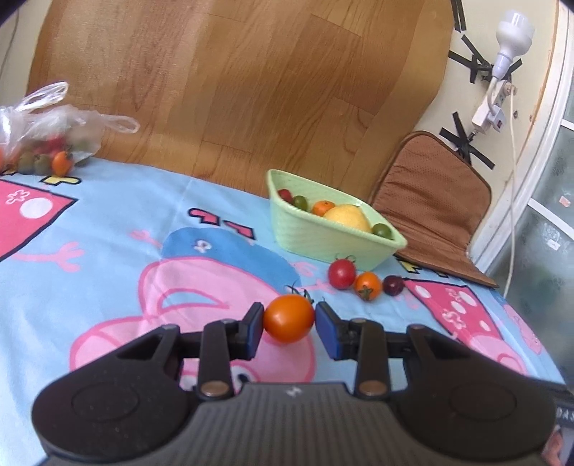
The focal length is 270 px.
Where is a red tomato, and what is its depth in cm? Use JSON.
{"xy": [341, 274], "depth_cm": 25.3}
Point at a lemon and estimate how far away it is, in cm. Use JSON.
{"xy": [349, 215], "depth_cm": 29.8}
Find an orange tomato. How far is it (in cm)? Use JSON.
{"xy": [367, 285], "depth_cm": 25.5}
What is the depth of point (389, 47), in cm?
33.7
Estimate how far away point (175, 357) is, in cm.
8.1
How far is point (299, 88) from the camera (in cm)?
37.4
